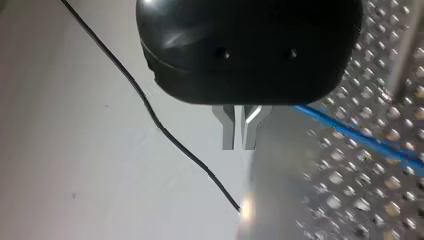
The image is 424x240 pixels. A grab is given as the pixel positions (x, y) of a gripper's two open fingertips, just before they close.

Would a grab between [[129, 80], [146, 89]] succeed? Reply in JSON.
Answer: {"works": false, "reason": "too_narrow"}

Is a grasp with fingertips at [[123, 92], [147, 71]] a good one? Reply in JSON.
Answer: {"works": true}

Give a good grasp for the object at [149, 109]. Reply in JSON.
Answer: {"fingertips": [[127, 92], [148, 76]]}

